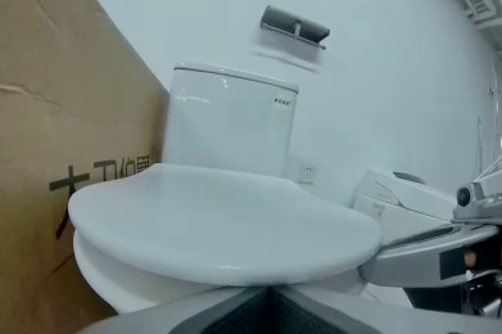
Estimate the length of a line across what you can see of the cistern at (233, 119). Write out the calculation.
Physical span ≈ 33.8 cm
Edge pixels: (168, 112), (292, 127)
Span in pixels = √((292 - 168)² + (127 - 112)²) = 125 px
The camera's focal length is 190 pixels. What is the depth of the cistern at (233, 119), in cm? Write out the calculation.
Depth = focal length × physical span / span in pixels = 190 × 33.8 / 125 = 51.4 cm
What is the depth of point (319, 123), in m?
0.83
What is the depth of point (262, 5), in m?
0.67
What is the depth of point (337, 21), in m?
0.76
